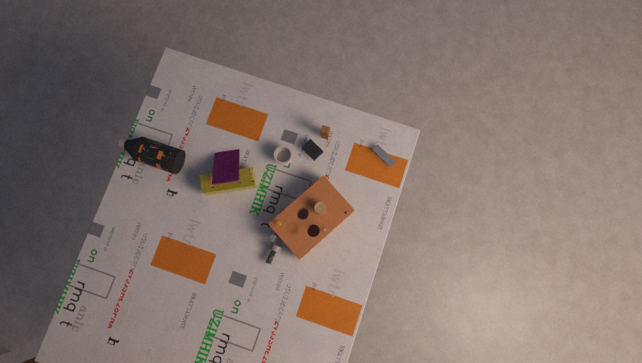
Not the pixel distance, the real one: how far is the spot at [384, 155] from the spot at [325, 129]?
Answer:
0.167 m
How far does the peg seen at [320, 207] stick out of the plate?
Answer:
0.022 m
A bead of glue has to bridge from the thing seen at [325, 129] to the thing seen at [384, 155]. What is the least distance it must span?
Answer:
0.117 m
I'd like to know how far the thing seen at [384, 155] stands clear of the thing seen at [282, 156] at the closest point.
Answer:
0.204 m
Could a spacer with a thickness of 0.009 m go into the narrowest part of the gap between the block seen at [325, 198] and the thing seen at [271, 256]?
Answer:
yes
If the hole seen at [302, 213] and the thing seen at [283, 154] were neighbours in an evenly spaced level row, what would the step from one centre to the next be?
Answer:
0.158 m
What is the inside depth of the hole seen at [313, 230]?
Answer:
0.043 m
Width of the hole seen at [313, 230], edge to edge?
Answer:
0.030 m
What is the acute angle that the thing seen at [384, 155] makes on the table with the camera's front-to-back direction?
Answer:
45 deg
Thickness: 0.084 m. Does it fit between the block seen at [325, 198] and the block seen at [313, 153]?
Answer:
no
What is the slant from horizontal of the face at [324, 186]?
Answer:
0 deg
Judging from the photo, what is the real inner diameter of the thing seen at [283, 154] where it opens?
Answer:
0.038 m
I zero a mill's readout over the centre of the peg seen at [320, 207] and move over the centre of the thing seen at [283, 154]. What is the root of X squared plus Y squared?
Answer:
0.166 m
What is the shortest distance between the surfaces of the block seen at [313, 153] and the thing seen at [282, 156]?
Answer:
0.028 m
